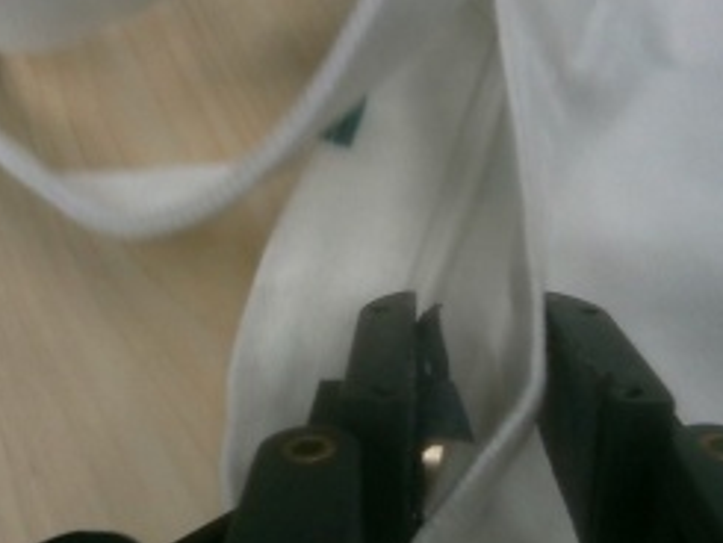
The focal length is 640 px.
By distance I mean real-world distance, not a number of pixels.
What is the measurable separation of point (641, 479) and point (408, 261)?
0.289ft

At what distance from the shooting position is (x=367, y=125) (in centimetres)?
16.9

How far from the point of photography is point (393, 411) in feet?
0.258

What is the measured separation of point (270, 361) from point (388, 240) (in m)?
0.041

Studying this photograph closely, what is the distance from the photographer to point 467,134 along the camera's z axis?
0.164 m

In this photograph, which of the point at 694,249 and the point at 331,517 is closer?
the point at 331,517

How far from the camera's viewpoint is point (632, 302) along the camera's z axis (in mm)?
148

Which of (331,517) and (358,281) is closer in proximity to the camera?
(331,517)

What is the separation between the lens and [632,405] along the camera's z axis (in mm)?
74

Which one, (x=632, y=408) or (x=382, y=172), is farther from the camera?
(x=382, y=172)

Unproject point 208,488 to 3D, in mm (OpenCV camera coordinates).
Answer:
(-37, 52, 155)

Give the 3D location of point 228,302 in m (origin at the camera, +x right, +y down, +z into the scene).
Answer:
(-0.036, 0.009, 0.178)

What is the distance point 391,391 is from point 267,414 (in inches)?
2.83

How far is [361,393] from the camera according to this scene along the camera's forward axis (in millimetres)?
80

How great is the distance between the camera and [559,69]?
0.170m

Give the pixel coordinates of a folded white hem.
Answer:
[503,287]

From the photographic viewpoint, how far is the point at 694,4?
174 millimetres

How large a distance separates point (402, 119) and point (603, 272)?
0.064 metres
